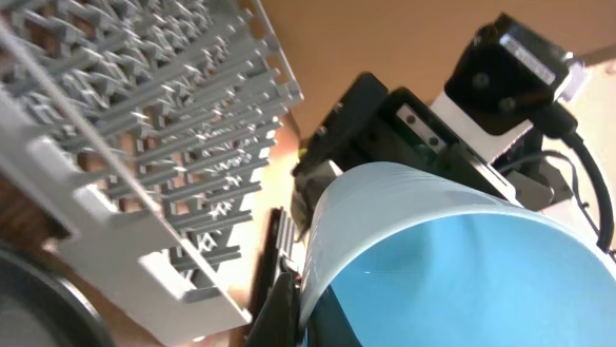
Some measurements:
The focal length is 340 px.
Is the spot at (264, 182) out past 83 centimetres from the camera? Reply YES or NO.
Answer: NO
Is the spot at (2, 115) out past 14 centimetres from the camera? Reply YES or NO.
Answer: YES
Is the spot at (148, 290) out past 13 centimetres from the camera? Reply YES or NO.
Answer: YES
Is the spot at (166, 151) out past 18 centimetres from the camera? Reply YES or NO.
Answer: YES
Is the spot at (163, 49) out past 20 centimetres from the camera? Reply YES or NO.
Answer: YES
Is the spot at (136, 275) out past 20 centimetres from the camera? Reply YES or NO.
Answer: YES
